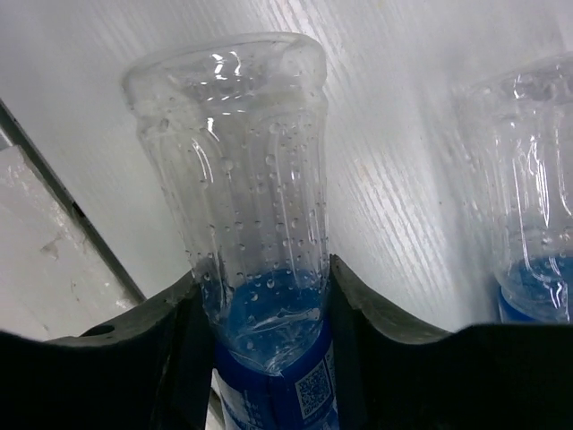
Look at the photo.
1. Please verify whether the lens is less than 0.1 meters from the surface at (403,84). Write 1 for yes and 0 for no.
0
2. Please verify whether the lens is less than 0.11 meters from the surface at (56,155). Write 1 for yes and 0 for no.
0
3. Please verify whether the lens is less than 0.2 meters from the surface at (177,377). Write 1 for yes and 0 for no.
1
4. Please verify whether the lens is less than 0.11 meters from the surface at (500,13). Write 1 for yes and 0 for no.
0
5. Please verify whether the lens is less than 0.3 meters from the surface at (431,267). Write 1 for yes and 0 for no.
1
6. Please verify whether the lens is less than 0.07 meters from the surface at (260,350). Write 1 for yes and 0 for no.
0
